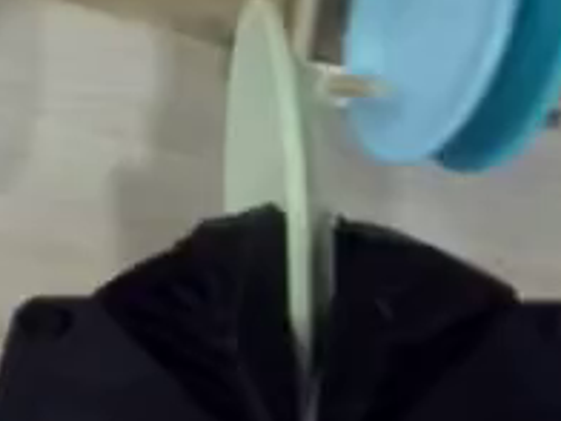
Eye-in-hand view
So how far away from us is point [402, 18] in this picture (mm)? Roughly is fine.

approx. 380 millimetres

Work out how far the blue plate at [450, 4] is from the camera's viewpoint. In mm, please. Roughly is fine.

approx. 351 millimetres

Are the camera and point [330, 21] separated by more than 320 millimetres? True or false?

true

Compute the depth of point [536, 293] in camera coordinates. In mm, please. Roughly is fine.

approx. 469 millimetres

Please report the distance between the lens and point [482, 181]. In mm, please. Roughly is fine.

approx. 455 millimetres

What's nearer the camera in this picture, point [21, 296] or point [470, 15]?

point [470, 15]

